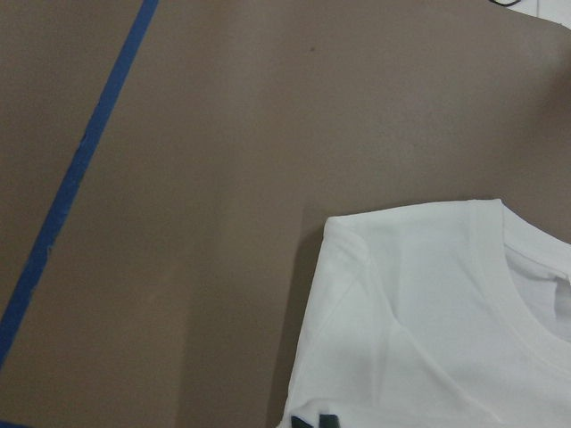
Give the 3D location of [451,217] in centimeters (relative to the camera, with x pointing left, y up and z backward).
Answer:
(-11.9, 0.0, -30.0)

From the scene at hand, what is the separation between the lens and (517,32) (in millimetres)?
367

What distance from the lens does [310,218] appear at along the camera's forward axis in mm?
275

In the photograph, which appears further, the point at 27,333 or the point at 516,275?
the point at 516,275

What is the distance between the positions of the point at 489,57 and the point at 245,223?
0.847 feet

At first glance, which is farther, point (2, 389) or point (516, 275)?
point (516, 275)

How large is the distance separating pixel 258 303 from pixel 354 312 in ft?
0.20

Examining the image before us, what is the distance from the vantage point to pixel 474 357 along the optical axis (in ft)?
0.90

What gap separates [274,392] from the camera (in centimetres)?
24.0

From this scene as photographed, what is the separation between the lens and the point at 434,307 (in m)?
0.28

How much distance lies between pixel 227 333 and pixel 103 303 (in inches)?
2.82

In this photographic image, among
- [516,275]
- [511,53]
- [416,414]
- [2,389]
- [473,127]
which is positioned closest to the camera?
[2,389]

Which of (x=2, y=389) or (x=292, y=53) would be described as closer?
(x=2, y=389)

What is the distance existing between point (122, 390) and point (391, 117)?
9.99 inches

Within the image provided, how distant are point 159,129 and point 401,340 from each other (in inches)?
8.11

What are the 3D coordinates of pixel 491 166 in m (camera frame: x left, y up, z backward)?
(-0.159, 0.039, -0.321)

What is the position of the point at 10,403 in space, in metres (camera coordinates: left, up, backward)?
(0.140, -0.095, -0.210)

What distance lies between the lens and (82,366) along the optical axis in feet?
0.73

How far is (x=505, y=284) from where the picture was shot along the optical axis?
295mm

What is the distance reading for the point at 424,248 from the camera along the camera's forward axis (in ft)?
0.94

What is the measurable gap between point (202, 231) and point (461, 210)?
0.19 meters

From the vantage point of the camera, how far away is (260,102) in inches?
11.42

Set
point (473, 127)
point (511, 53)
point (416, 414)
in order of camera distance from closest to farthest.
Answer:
point (416, 414)
point (473, 127)
point (511, 53)
